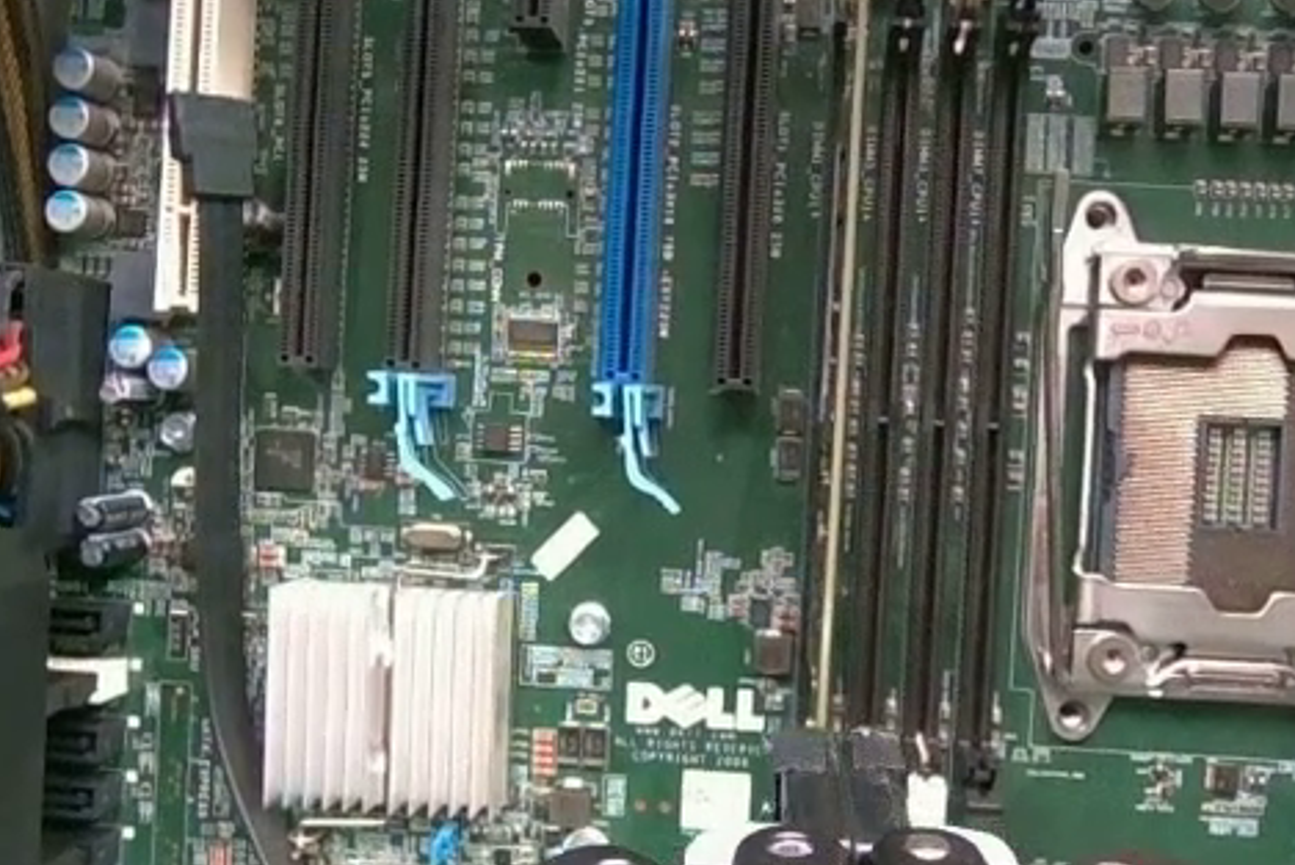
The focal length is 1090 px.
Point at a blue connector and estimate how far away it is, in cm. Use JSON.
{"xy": [625, 388], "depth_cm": 19.4}
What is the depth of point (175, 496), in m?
0.213
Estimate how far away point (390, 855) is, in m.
0.211
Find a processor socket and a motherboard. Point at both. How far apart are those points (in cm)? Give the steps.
Processor socket: at (1238, 485), depth ≈ 20.3 cm
Motherboard: at (661, 51), depth ≈ 20.2 cm
Gap across the image ≈ 13.5 cm
Depth gap = 20.3 - 20.2 = 0.1 cm
Straight-line distance = √(gap across the image² + depth gap²) = √(13.5² + 0.1²) = 13.5 cm
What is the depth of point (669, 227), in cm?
20.9
